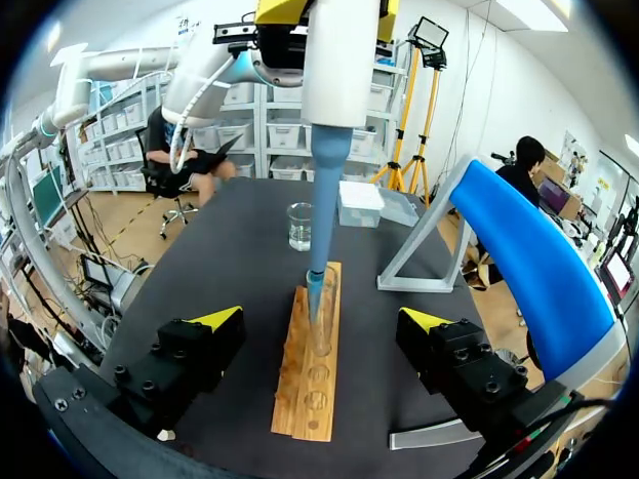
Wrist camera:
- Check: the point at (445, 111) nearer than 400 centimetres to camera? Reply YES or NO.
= YES
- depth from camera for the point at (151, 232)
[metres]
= 1.58
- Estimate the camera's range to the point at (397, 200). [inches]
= 24
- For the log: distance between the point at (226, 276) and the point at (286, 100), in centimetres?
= 164
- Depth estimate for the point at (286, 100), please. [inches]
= 59
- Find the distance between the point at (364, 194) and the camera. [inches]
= 21
